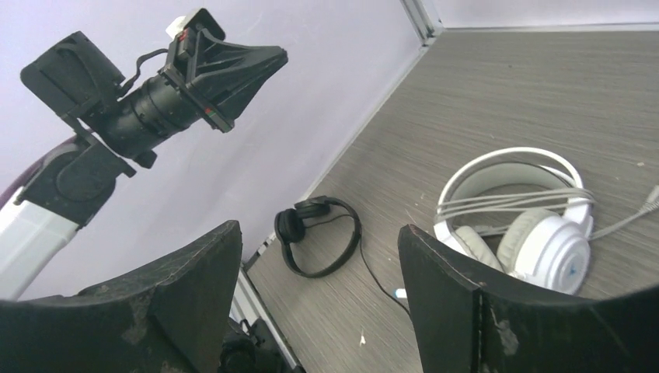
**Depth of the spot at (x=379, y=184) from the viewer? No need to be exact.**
636 mm

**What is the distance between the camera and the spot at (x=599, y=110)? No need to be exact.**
458 mm

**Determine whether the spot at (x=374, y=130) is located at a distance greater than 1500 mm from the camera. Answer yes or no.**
no

